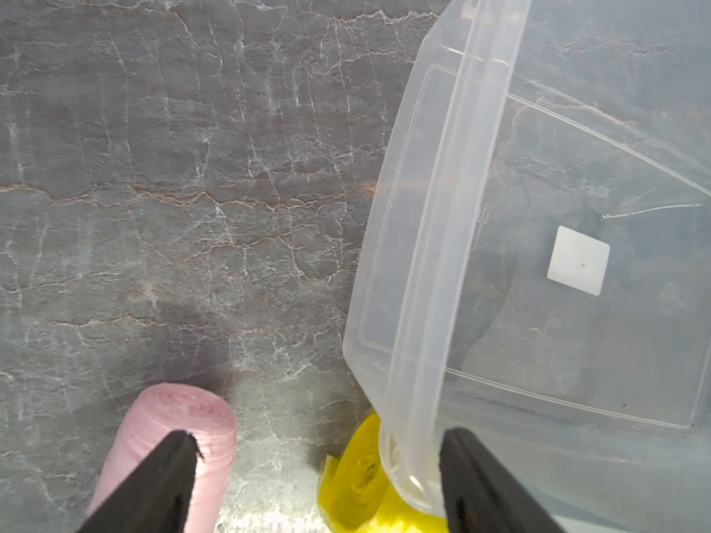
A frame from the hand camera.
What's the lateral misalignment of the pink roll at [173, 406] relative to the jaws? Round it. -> 5 cm left
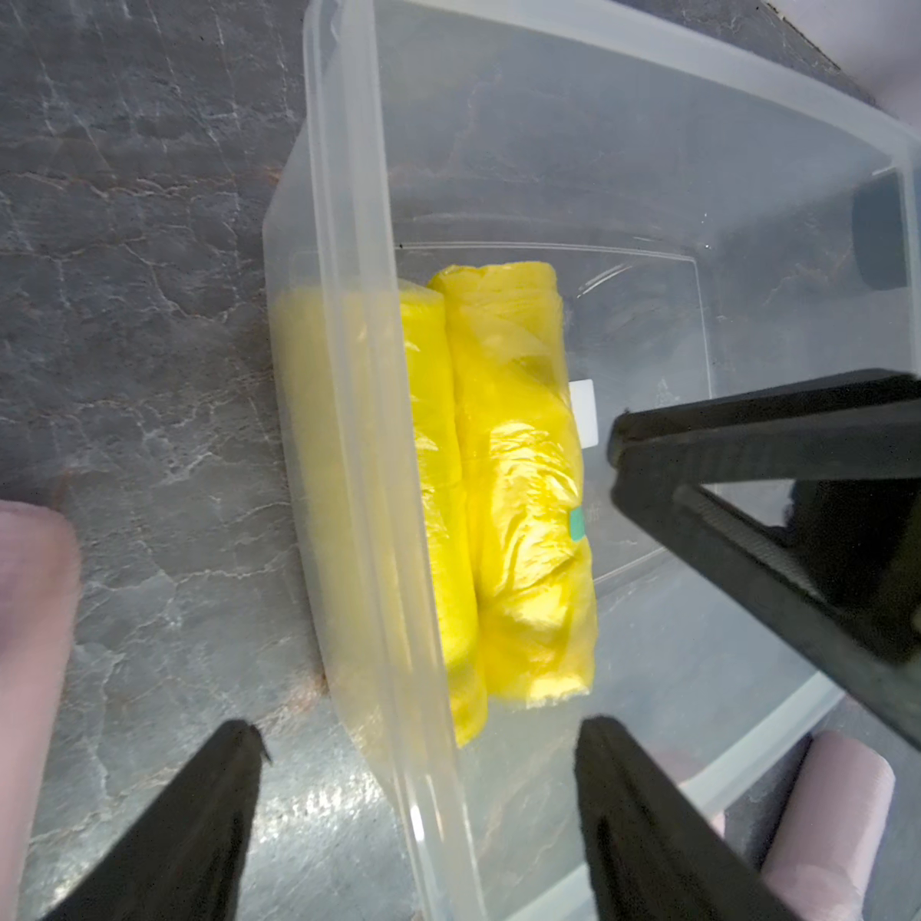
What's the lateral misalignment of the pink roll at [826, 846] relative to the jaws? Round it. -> 27 cm right
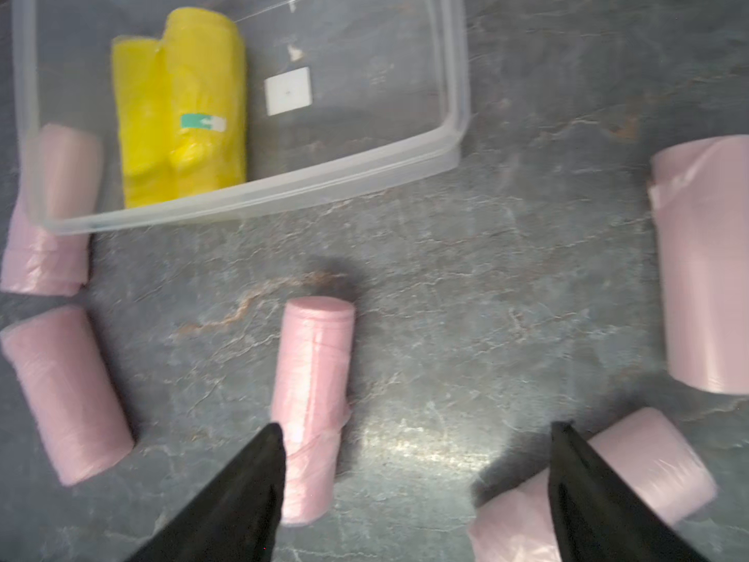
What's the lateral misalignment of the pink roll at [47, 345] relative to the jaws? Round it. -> 31 cm left
